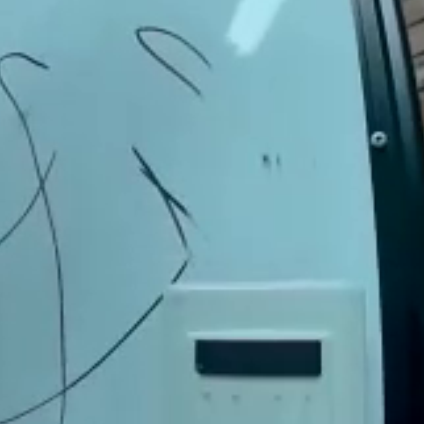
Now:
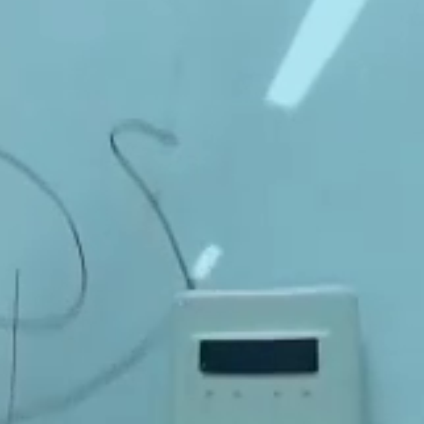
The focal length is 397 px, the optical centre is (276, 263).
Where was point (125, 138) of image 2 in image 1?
[7, 65]
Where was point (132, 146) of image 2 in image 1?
[12, 73]
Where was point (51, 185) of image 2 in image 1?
out of view
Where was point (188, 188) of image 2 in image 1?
[53, 109]
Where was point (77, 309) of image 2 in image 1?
out of view
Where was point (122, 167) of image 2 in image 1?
[5, 94]
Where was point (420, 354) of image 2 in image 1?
[215, 244]
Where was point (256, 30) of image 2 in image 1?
out of view
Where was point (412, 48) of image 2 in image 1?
out of view
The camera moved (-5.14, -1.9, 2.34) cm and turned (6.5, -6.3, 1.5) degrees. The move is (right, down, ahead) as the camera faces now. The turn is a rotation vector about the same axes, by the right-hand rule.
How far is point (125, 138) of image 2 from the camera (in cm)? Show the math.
Match in image 1: (7, 65)
Lens distortion: too large to triangulate
Estimated depth: about 18.2 cm
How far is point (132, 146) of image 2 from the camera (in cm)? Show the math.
Match in image 1: (12, 73)
Lens distortion: too large to triangulate
Estimated depth: about 17.9 cm
